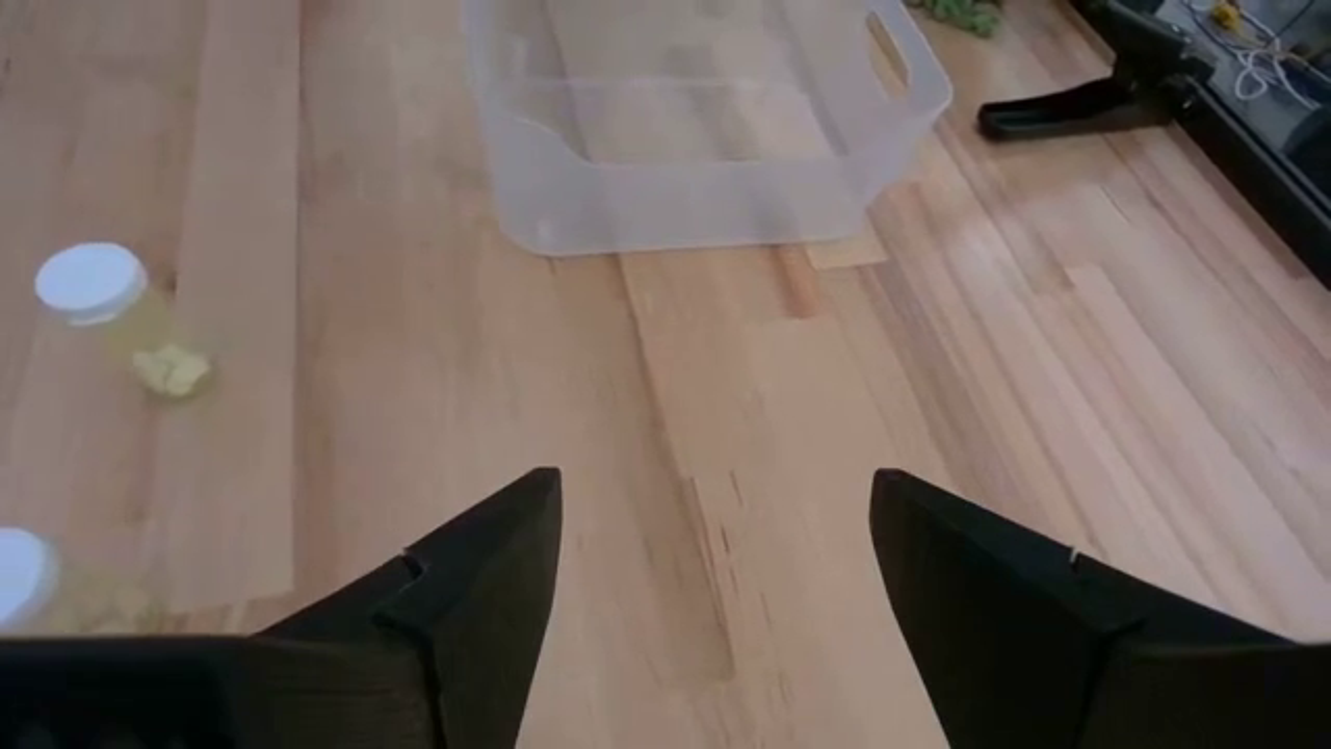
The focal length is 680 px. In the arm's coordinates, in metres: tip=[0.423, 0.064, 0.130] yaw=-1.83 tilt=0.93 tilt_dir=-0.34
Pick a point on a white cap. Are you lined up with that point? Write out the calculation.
White cap: pixel (90, 277)
Going straight down, the gripper lands at: (647, 658)
Offset right in the image: about -0.178 m
Offset up in the image: about 0.094 m
Image right, in the arm's axes = (cos(yaw), sin(yaw)) = (cos(-1.83), sin(-1.83)) = (-0.256, -0.967)
Image up, in the arm's axes = (-sin(yaw), cos(yaw)) = (0.967, -0.256)
Move = offset right * image right + offset up * image up = -0.178 * (-0.256, -0.967) + 0.094 * (0.967, -0.256) = (0.136, 0.148) m
New position = tip + move = (0.423, 0.064) + (0.136, 0.148) = (0.559, 0.212) m
Distance to move = sqrt(0.136^2 + 0.148^2) = 0.201 m
Lined up (within 0.02 m)? 0.201 >= 0.02, so no
